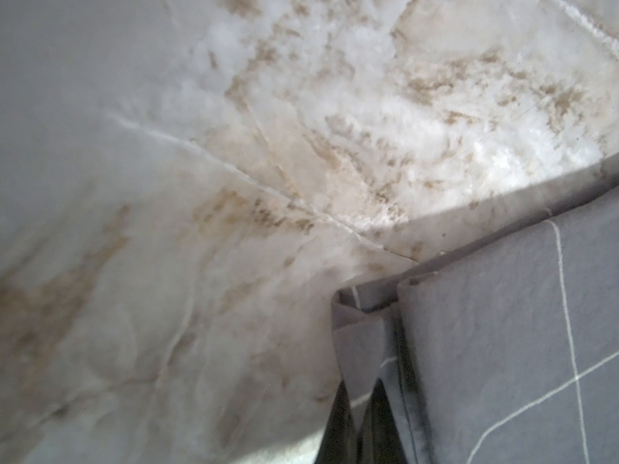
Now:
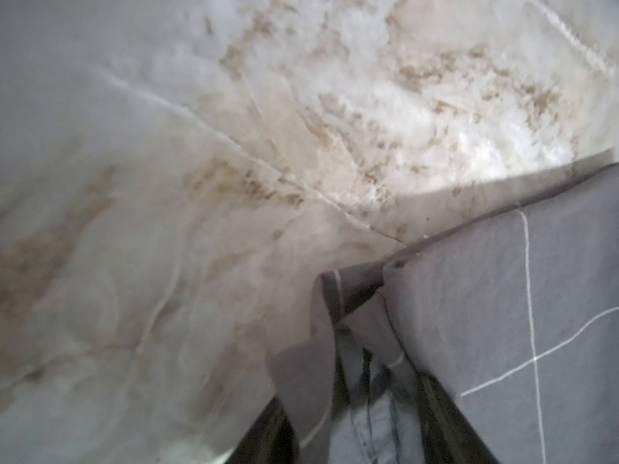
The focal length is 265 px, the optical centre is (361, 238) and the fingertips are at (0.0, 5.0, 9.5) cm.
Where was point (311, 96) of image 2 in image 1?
[317, 119]
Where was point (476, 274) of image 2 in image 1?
[509, 294]
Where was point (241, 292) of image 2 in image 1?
[254, 322]
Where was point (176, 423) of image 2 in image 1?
[196, 455]
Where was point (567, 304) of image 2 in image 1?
[609, 317]
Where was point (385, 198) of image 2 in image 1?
[398, 217]
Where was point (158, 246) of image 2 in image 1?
[171, 281]
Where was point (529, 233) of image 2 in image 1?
[562, 245]
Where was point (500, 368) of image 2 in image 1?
[539, 390]
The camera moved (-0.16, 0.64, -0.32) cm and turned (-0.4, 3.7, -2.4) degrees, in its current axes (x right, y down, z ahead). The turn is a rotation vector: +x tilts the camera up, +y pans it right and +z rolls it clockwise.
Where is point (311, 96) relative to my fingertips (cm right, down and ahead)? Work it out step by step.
In image 1: (317, 119)
Lens distortion: small
Corrected for the turn = (317, 119) rotated by (0.4, -3.7, 2.4) degrees = (304, 113)
Shift in y = 113 − 96 = 17 px
Pixels from centre = 113 − 238 = -125 px
Depth = (focal length × move down − pixels from centre × move ahead) / shift = (265 × 0.64 − (-125) × (-0.32)) / 17 = (169.6 − 40) / 17 = 129.6 / 17 = 7.6 cm
Right of the camera ≈ -1.5 cm
Down from the camera ≈ -3.9 cm
From the fingertips = (right, down, depth) − fingertips = (-1.5, -3.9, 7.6) − (0.0, 5.0, 9.5) = (-1.5, -8.9, -1.9) cm
If I closed now, would that point be between the fingertips? no
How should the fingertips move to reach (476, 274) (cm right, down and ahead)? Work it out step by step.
In image 1: (509, 294)
Lens distortion: small, but non-square pixels can throw off triangulation
Estimated depth ≈ 10.5 cm
Right of the camera = (x − centre x) × depth / focal length = (476 − 361) × 10.5 / 265 = 4.6 cm
Down from the camera = (y − centre y) × depth / focal length = (274 − 238) × 10.5 / 265 = 1.4 cm
From the fingertips = (right, down, depth) − fingertips = (4.6, 1.4, 10.5) − (0.0, 5.0, 9.5) = (4.6, -3.6, 1.0) cm
If I closed now, would that point be between the fingertips? no
